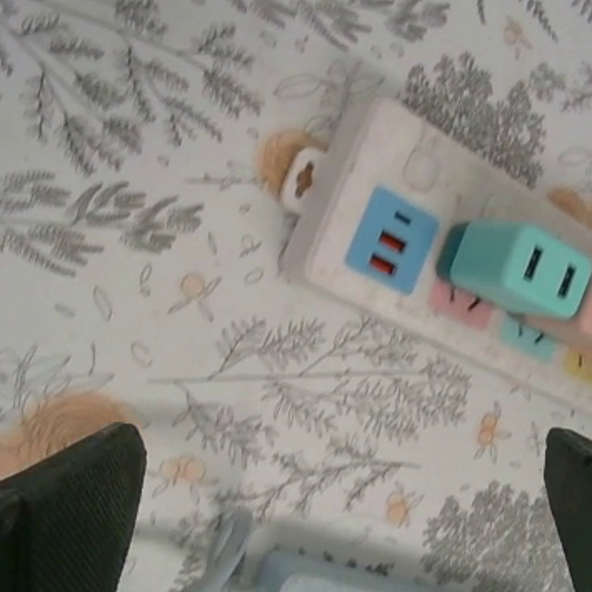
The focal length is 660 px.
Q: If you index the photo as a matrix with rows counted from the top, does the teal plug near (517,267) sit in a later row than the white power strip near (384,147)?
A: yes
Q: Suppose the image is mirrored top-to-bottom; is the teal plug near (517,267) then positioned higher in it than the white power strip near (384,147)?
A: yes
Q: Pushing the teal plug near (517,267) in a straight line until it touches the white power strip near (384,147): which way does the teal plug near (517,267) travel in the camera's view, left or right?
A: left
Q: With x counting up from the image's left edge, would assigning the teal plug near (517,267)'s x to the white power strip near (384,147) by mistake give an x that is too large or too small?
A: too large
